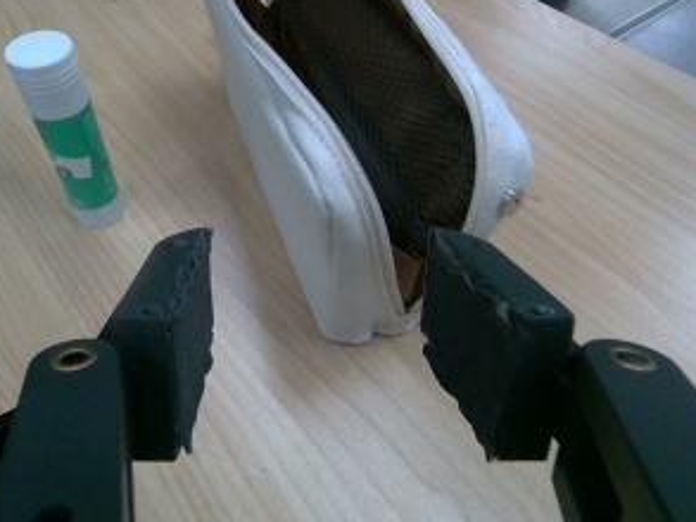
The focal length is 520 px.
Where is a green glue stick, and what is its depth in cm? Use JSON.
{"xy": [67, 131], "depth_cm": 21.5}
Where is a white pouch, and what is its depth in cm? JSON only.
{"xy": [345, 153], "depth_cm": 16.1}
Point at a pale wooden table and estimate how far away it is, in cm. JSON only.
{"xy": [656, 202], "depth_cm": 28.0}
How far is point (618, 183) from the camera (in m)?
0.289
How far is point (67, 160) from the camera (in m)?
0.226
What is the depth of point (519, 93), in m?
0.338
